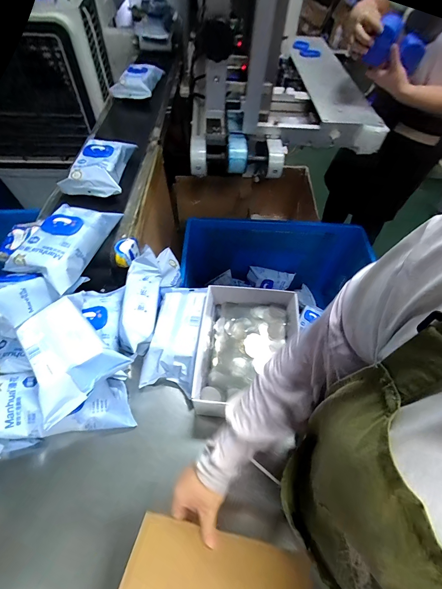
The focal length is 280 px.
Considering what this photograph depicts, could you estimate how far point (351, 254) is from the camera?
168.9 cm

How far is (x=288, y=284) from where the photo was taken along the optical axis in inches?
74.67

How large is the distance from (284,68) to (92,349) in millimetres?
1745

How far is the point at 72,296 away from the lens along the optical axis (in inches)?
23.54

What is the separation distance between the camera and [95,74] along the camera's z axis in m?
1.520

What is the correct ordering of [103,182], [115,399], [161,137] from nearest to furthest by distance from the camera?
[115,399] < [103,182] < [161,137]

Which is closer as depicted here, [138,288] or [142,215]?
[138,288]

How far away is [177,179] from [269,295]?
1133 millimetres

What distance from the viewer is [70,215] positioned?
0.667m

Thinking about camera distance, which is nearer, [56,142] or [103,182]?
[103,182]

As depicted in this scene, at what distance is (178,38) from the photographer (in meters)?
2.191

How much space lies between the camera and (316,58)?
176.9cm

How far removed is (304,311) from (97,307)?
1.238 m

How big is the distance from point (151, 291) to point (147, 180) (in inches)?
20.00

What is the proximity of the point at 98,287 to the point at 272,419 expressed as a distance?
0.578 meters

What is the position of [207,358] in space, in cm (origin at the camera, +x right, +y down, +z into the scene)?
(-2.8, 13.4, 59.8)

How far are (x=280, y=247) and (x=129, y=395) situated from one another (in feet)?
4.278

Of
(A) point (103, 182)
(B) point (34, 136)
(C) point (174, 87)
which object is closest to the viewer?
(A) point (103, 182)

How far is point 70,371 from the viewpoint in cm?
46.6

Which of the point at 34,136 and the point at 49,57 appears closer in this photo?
the point at 49,57

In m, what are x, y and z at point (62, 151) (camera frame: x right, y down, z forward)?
(-0.970, -0.877, 1.737)

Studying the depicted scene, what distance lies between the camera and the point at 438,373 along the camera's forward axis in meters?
0.172

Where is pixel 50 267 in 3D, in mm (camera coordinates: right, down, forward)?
(-342, -54, 570)
